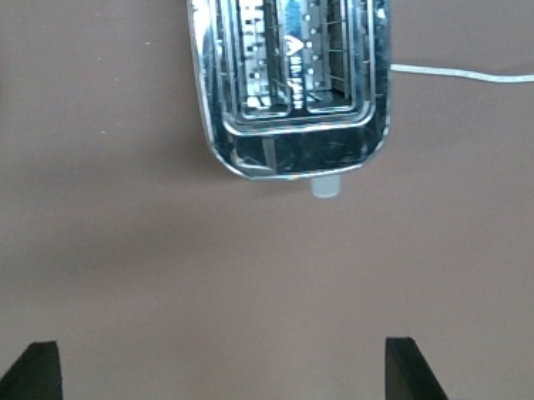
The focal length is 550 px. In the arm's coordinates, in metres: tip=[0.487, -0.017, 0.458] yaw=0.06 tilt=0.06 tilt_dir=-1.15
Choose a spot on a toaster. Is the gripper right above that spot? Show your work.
Toaster: pixel (288, 12)
Spot straight below the gripper: (235, 162)
Gap right in the picture ≈ 0.044 m
Gap up in the picture ≈ 0.118 m
Picture right, in the arm's axes = (cos(yaw), sin(yaw)) = (cos(0.06), sin(0.06)) = (0.998, 0.060)
Picture up, in the arm's axes = (-sin(yaw), cos(yaw)) = (-0.060, 0.998)
Move = gap right × picture right + gap up × picture up = 0.044 × (0.998, 0.060) + 0.118 × (-0.060, 0.998) = (0.037, 0.120) m
New position = tip + move = (0.487, -0.017) + (0.037, 0.120) = (0.524, 0.103) m
Distance to move = √(0.037² + 0.120²) = 0.126 m
Lined up (within 0.02 m)? 0.126 ≥ 0.02, so no
